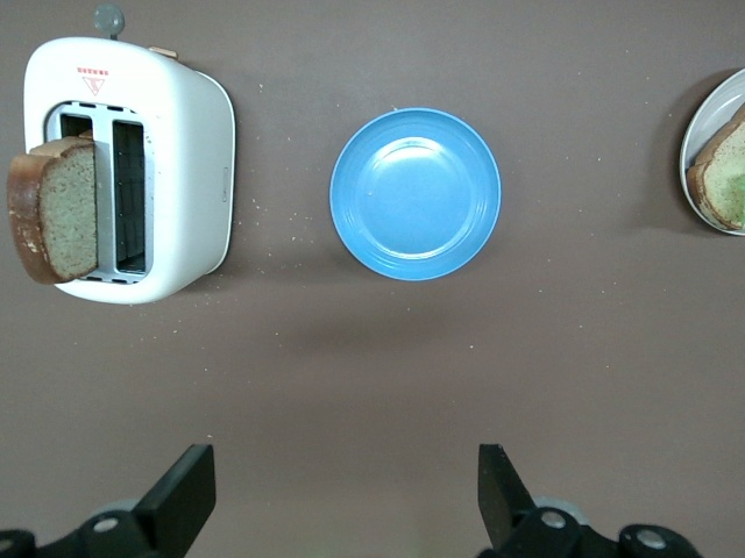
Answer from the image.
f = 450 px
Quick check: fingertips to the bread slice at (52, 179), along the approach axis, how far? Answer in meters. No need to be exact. Roughly 0.17 m
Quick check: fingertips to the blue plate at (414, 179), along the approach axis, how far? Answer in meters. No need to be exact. Roughly 0.39 m
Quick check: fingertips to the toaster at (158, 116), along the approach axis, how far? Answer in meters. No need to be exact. Roughly 0.22 m
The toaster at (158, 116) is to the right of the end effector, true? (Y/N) N
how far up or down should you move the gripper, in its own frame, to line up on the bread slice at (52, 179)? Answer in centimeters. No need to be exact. Up: 12 cm
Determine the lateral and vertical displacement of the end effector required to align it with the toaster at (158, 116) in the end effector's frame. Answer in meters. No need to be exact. Left: 0.17 m; up: 0.18 m
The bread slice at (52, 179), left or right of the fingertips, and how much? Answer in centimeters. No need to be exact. Left: 22 cm
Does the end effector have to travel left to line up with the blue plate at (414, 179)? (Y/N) N
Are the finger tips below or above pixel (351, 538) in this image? Above
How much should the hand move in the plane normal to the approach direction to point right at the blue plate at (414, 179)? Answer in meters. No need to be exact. Right: 0.06 m; up: 0.15 m
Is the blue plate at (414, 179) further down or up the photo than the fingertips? Up
